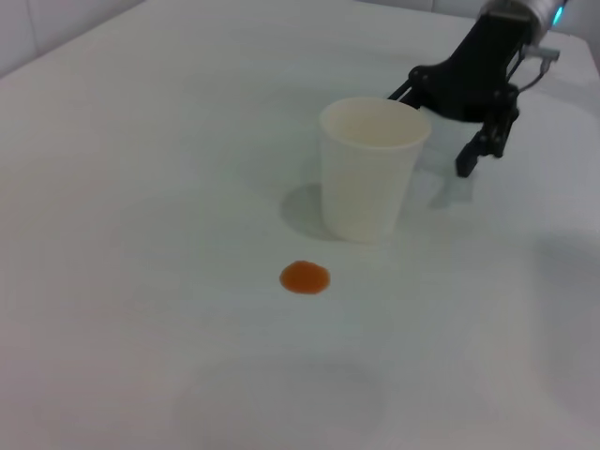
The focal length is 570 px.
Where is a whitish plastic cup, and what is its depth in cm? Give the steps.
Location: (369, 175)
Edges: (375, 97), (375, 242)
Span in the image = 242 - 97 = 145 px
Physical span ≈ 10.1 cm
Depth = focal length * physical span / span in the image = 570 * 10.1 / 145 = 39.7 cm
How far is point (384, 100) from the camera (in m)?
0.399
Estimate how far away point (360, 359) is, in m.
0.314
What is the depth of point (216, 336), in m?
0.319
